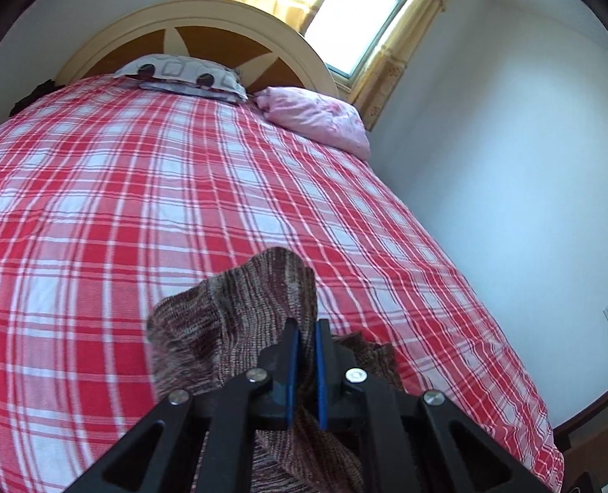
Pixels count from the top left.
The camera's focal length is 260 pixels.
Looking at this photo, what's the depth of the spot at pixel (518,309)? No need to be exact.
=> Approximately 103 cm
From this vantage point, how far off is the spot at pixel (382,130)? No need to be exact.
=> Approximately 178 cm
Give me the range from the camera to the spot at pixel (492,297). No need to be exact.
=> Approximately 119 cm
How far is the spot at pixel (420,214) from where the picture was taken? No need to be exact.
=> Approximately 175 cm
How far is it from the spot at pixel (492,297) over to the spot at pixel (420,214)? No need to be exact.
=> Approximately 82 cm
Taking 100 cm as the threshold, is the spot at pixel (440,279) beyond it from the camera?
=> No
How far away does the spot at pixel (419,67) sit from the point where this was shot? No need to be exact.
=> Approximately 143 cm
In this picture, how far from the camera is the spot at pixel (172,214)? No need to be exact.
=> Approximately 33 cm
